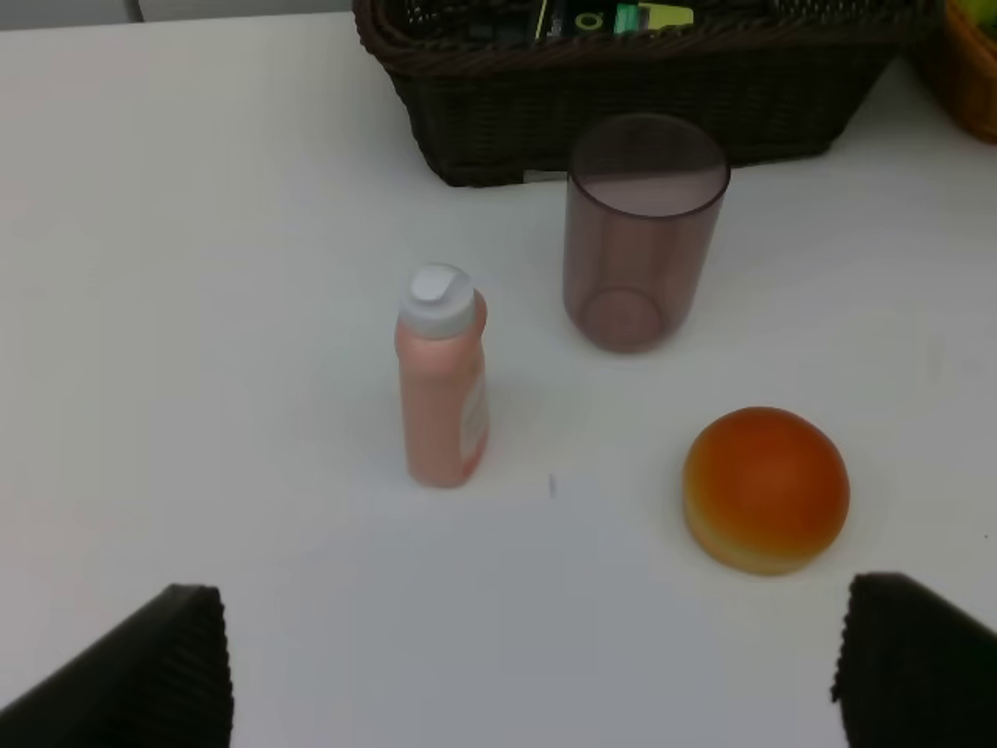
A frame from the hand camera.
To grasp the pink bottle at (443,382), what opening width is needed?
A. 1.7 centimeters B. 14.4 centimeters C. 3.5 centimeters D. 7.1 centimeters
C. 3.5 centimeters
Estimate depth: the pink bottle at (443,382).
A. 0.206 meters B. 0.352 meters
B. 0.352 meters
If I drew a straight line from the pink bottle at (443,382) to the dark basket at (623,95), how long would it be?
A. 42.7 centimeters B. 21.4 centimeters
B. 21.4 centimeters
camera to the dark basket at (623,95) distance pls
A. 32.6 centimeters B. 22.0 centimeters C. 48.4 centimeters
C. 48.4 centimeters
